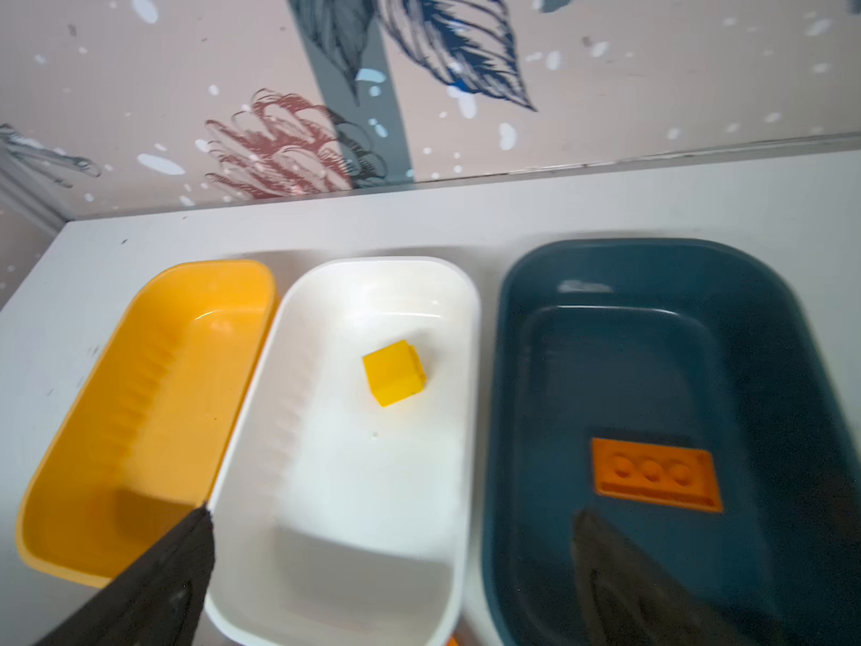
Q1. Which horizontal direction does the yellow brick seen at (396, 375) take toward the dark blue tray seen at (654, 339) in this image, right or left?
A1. right

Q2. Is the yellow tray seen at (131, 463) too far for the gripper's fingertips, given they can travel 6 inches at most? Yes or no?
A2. yes

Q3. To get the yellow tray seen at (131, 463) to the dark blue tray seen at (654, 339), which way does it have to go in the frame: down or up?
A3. up

